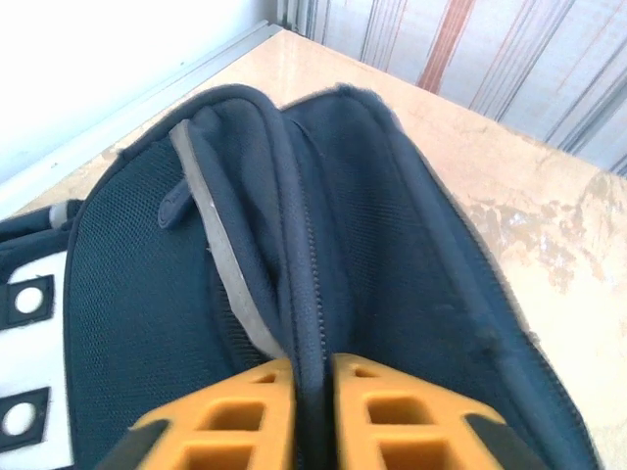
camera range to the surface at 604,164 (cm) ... 53.2
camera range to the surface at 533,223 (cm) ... 40.8
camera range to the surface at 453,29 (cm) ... 52.3
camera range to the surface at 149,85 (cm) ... 52.4
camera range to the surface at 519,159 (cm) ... 46.7
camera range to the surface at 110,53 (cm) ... 45.1
